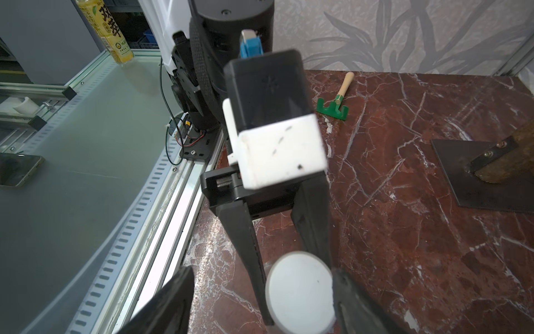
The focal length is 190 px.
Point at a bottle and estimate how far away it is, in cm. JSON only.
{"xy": [95, 10], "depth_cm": 52.5}
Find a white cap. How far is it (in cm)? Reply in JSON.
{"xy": [299, 296], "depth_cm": 10.0}
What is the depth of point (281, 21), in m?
0.552
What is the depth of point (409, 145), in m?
0.395
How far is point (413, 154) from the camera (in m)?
0.384
